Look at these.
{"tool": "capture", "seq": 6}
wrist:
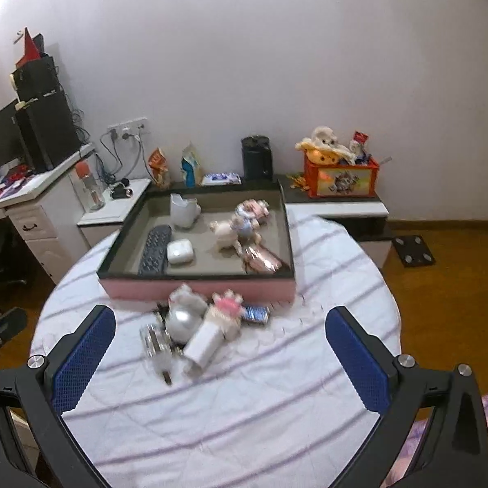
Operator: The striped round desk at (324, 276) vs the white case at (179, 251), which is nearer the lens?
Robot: the striped round desk
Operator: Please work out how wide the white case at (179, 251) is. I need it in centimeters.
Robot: 4.4cm
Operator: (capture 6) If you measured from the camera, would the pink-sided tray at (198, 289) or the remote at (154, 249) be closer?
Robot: the pink-sided tray
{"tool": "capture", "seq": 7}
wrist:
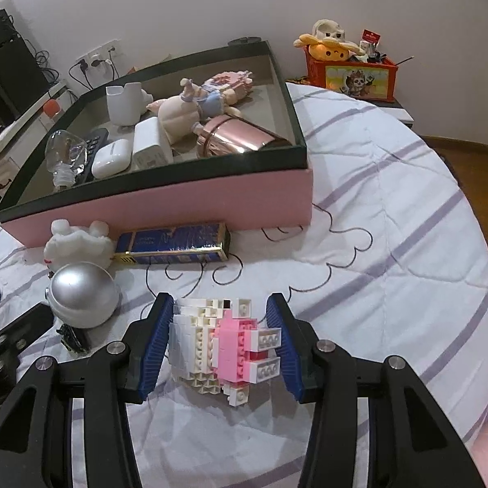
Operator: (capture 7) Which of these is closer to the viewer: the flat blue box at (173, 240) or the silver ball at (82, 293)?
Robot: the silver ball
